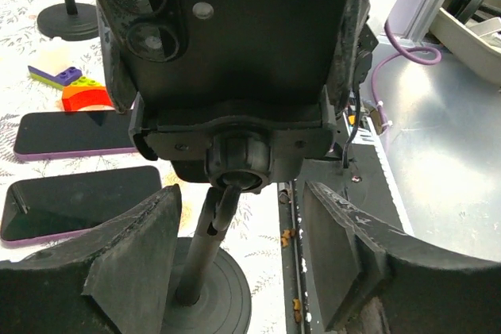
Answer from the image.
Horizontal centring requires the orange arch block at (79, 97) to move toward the right.
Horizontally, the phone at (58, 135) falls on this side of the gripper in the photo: left
